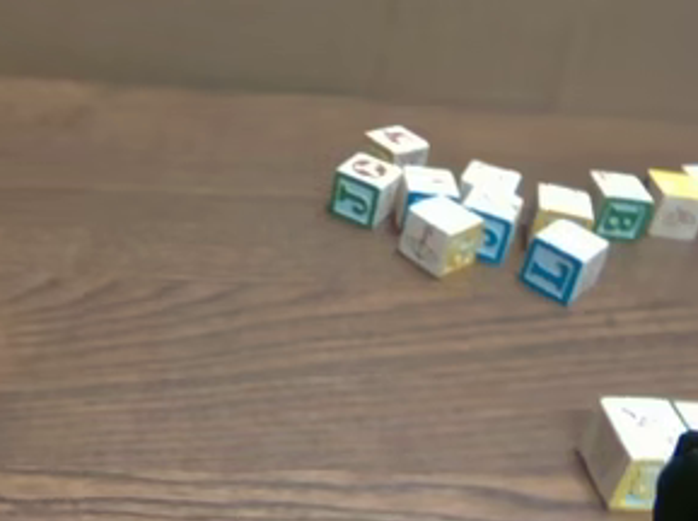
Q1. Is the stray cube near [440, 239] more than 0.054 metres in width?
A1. No

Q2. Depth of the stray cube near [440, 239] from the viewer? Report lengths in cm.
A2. 41.4 centimetres

